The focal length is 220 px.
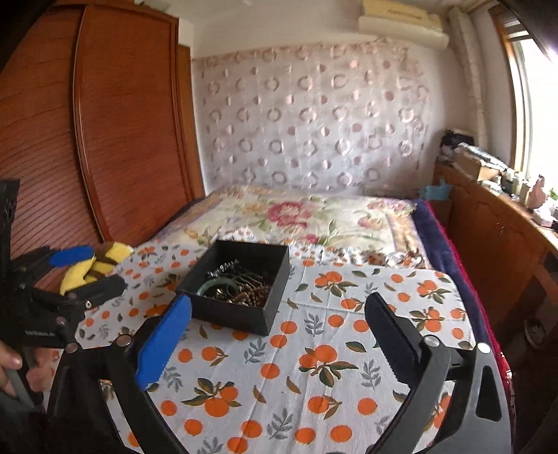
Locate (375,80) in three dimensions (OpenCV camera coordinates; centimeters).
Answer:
(88.3, -140.6, 142.2)

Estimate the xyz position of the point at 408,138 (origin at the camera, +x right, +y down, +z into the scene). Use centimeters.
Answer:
(122.5, -90.7, 159.1)

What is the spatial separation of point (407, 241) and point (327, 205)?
525mm

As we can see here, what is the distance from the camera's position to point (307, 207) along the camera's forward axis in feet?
4.062

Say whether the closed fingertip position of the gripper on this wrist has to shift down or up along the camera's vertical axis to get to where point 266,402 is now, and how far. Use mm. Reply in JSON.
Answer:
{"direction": "down", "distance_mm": 137}

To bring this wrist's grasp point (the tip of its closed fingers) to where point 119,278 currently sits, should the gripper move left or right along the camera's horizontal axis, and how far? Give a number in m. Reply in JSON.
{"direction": "left", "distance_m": 0.125}

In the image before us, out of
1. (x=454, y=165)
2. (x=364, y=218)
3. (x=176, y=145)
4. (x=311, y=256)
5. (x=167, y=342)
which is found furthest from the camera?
(x=454, y=165)

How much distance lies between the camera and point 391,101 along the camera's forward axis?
1478mm

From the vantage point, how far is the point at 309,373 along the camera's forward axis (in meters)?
0.202

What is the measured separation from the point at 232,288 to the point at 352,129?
1.936 meters

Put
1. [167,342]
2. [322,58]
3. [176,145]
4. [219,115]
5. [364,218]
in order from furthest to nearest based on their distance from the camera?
[219,115]
[322,58]
[176,145]
[364,218]
[167,342]

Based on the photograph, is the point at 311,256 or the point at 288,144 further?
the point at 288,144

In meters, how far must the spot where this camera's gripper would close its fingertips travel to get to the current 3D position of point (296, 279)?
0.215

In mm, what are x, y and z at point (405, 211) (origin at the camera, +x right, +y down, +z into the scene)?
(769, -145, 1134)

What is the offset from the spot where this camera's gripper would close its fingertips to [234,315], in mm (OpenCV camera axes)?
(-53, 59, 112)

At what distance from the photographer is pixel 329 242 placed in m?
0.916

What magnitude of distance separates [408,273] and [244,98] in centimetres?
214.4

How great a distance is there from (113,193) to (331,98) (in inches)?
73.15

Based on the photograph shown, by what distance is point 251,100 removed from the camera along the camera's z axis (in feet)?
5.930

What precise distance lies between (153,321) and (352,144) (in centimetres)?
209.3

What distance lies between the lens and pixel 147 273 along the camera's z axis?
372 mm

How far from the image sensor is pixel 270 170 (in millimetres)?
2148

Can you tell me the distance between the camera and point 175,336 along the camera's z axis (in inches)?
3.40

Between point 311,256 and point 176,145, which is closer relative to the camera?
point 311,256

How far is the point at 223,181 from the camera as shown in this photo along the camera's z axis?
232.1 centimetres

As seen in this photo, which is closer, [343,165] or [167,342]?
[167,342]

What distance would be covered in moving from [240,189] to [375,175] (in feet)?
4.268
